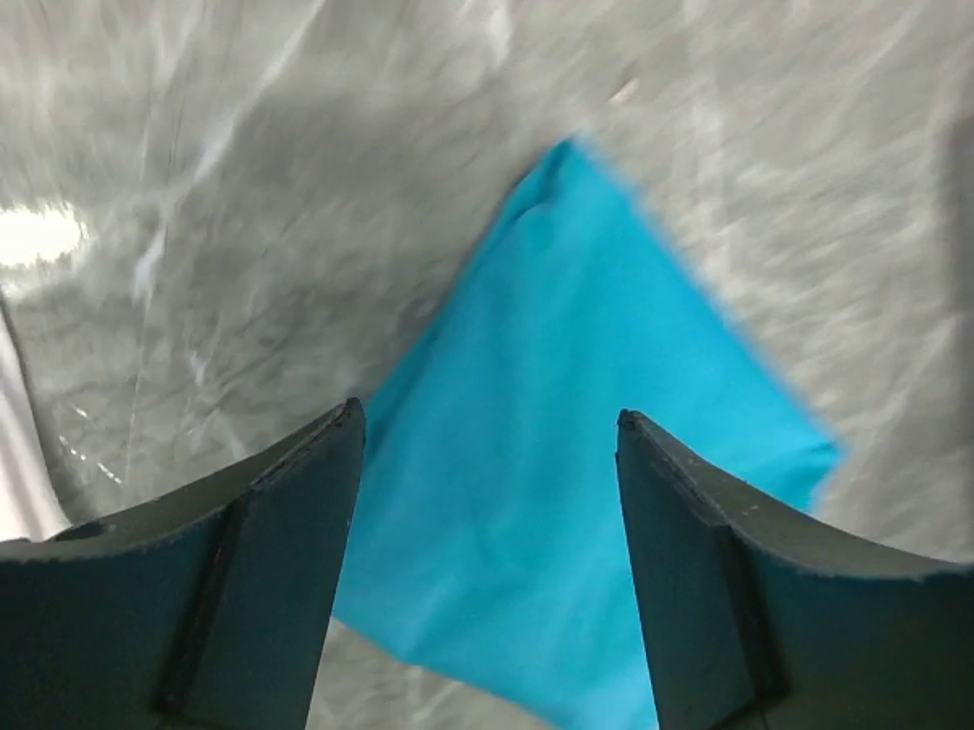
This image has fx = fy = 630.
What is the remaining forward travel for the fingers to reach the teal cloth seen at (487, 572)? About 7 millimeters
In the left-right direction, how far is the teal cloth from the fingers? Left: 5 millimeters
